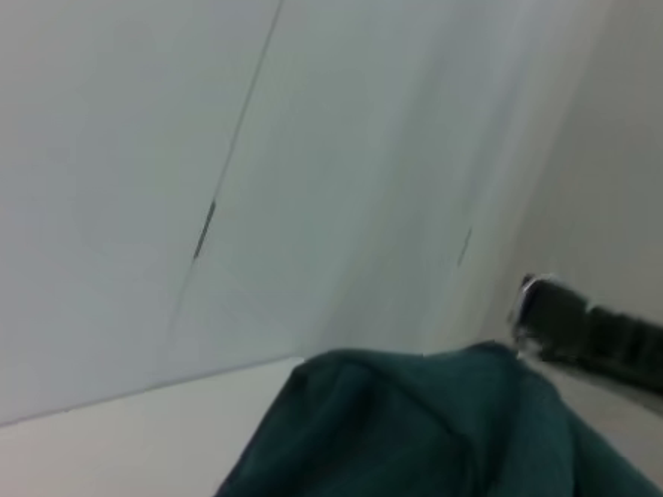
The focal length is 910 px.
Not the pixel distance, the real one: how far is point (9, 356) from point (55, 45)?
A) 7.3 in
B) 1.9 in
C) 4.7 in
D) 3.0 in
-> A
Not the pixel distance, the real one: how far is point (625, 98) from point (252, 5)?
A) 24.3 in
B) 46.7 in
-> B
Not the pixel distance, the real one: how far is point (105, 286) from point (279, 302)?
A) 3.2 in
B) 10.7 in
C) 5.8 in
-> B
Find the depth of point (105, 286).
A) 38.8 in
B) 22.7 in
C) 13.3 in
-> B
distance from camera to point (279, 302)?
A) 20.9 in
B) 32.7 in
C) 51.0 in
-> B
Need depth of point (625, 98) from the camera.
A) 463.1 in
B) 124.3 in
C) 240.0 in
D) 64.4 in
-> D
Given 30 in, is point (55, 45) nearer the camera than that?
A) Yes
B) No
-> A
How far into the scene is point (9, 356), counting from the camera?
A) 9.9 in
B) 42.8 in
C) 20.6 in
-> C
